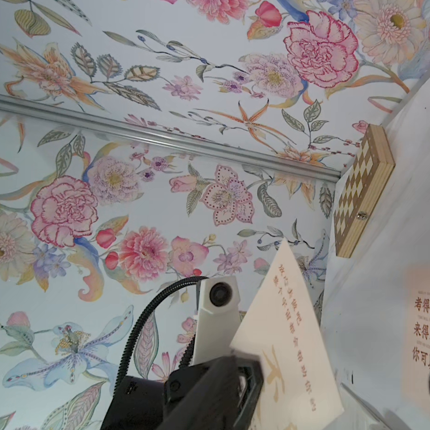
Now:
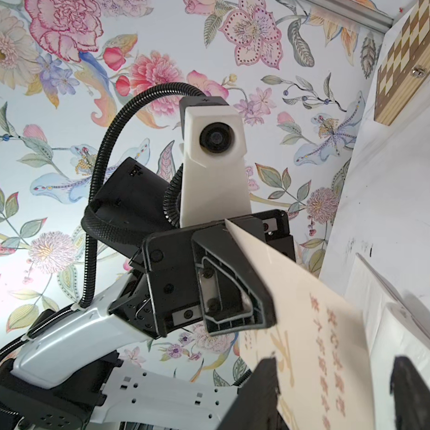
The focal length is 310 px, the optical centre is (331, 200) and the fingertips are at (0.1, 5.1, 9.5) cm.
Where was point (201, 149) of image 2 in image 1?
[210, 304]
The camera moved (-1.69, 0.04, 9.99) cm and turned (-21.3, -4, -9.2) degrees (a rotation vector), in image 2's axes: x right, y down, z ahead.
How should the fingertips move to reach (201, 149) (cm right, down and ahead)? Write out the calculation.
Same point in image 1: (210, 304)
Lens distortion: small, but non-square pixels can throw off triangulation
Estimated depth ~ 18.5 cm
Right of the camera ~ -7.8 cm
Down from the camera ~ -2.8 cm
Offset = (right, down, depth) - fingertips = (-7.8, -2.8, 18.5) - (0.1, 5.1, 9.5) = (-7.9, -7.9, 9.0) cm
Would closing now pinch that exact spot? no
